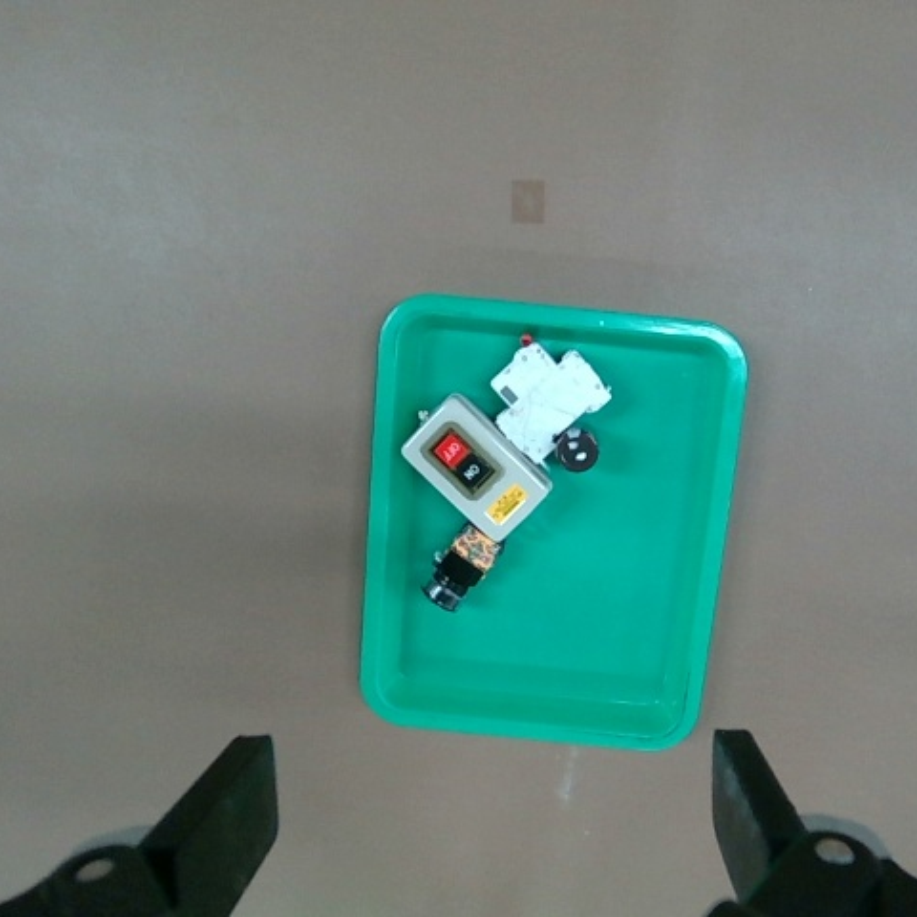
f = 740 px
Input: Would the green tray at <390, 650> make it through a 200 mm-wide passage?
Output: No.
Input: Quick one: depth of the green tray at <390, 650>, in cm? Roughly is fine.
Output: 58
